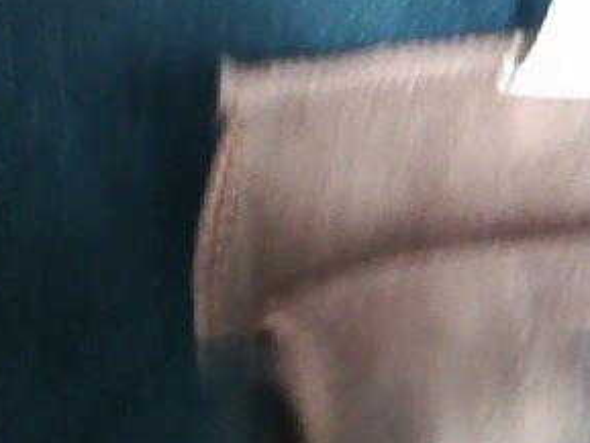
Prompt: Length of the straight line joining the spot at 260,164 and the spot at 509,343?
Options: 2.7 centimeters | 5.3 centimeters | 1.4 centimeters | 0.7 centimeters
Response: 5.3 centimeters

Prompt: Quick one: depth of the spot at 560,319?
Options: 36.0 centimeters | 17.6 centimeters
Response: 17.6 centimeters

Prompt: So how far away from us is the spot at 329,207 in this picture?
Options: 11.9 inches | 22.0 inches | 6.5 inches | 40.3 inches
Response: 6.5 inches

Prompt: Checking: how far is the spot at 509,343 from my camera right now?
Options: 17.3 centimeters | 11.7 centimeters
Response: 17.3 centimeters

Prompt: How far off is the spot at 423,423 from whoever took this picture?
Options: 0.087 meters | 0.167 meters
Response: 0.167 meters

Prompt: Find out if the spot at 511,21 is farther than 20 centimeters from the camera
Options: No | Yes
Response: No

